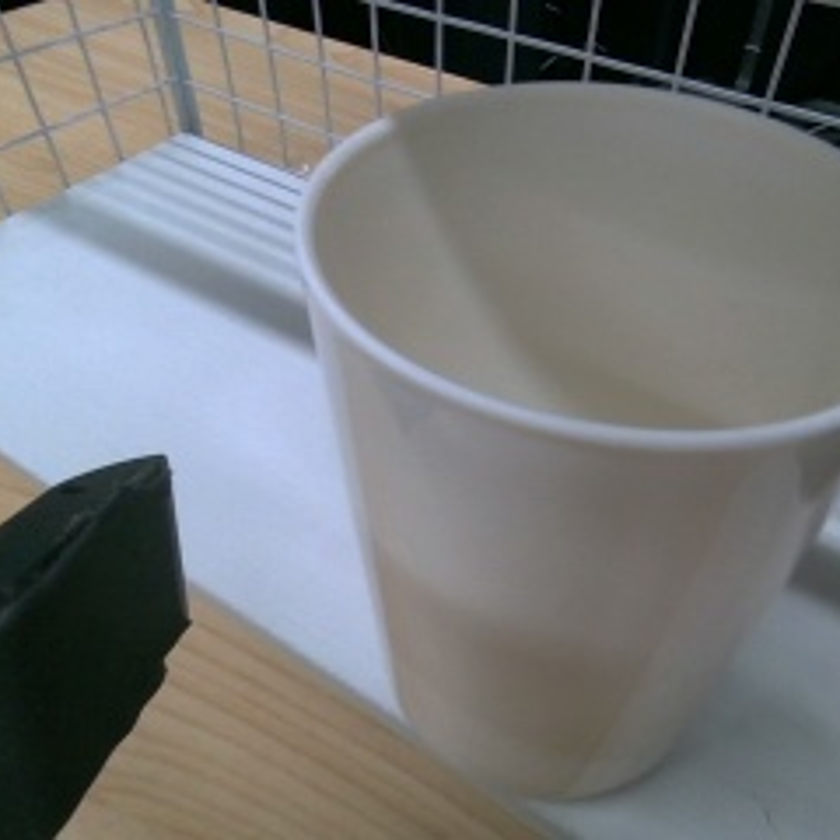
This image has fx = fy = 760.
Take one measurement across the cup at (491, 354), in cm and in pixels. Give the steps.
Actual size ≈ 6.8 cm
Edges: (301, 226), (797, 560)
Size in the image = √((797 - 301)² + (560 - 226)²) = 598 px
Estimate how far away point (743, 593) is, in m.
0.092
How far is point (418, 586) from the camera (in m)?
0.100
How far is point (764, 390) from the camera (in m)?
0.114
